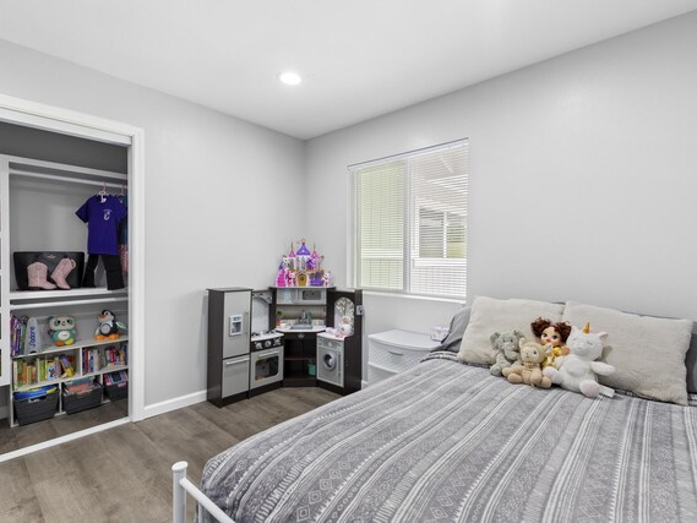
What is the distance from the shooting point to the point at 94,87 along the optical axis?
2.68 m

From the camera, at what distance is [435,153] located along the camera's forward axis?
3.06m

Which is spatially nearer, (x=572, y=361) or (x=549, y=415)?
(x=549, y=415)

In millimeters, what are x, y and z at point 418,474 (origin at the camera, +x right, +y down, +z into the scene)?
(202, 610, 1012)

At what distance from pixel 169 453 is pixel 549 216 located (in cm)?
298

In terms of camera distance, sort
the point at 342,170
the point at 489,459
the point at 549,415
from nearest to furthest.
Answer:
1. the point at 489,459
2. the point at 549,415
3. the point at 342,170

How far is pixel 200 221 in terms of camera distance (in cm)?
325

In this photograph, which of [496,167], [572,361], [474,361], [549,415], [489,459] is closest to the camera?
[489,459]

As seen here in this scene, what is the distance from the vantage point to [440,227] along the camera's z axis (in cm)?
304

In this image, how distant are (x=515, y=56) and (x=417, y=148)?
0.99 metres

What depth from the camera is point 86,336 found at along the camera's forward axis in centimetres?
327

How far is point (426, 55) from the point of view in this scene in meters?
2.36

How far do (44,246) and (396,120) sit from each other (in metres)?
3.20

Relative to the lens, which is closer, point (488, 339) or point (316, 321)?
point (488, 339)

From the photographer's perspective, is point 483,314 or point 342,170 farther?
point 342,170

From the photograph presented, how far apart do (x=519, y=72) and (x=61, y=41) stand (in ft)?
9.96

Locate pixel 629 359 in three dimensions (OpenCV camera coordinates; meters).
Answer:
(1.36, 0.47, 1.66)

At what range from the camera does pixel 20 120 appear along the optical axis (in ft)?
7.84

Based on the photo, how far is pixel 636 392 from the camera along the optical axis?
1616mm

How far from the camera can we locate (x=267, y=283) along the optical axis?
3.81 m

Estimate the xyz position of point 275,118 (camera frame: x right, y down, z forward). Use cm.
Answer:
(-70, -139, 349)

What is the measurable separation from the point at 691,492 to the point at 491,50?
2.43 meters

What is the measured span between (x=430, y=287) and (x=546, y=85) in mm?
1735
